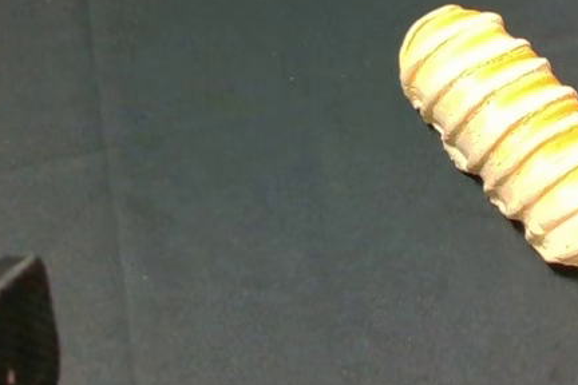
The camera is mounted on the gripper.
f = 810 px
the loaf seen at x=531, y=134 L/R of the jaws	right
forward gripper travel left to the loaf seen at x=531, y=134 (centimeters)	22.0
